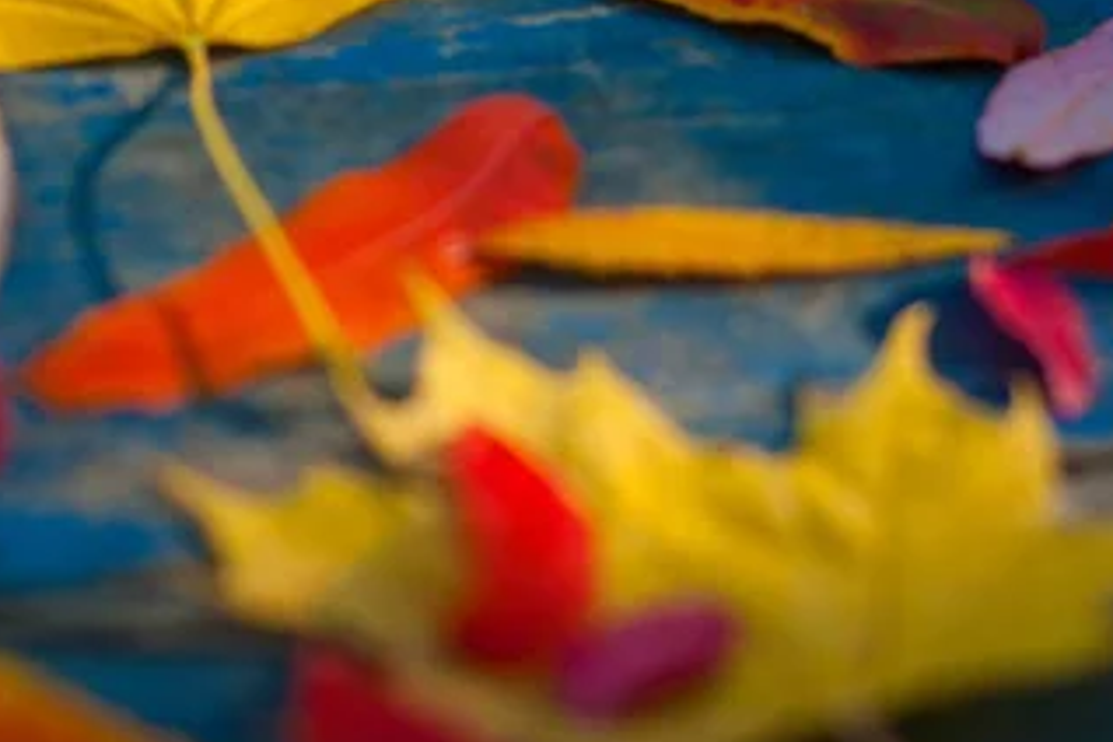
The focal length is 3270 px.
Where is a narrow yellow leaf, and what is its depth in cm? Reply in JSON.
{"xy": [729, 243], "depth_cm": 37.9}
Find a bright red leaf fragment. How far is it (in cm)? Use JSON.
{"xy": [337, 257], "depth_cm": 37.1}
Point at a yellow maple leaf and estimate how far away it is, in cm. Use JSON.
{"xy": [736, 530], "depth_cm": 32.9}
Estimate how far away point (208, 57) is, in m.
0.414
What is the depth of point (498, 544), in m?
0.322
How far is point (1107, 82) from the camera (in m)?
0.408
